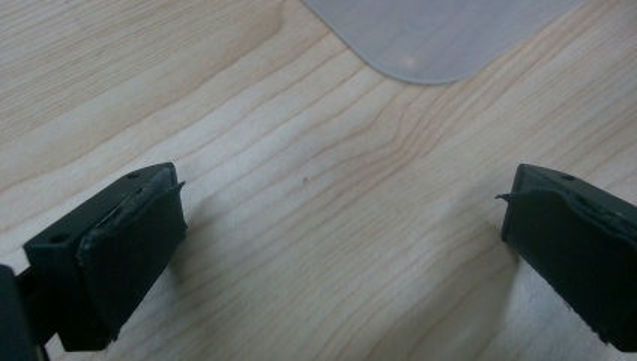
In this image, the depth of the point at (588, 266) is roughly 6 cm.
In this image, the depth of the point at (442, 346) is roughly 8 cm.
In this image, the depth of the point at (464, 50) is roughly 12 cm.
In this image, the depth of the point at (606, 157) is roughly 11 cm.
